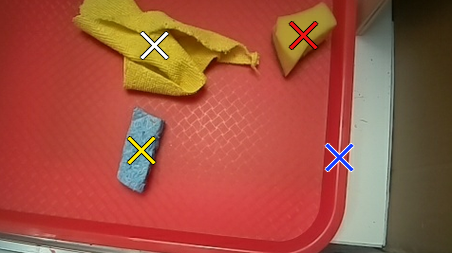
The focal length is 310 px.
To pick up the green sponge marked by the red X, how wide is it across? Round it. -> ~4 centimetres
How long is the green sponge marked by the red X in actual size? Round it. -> ~6 centimetres
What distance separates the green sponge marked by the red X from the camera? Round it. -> ~27 centimetres
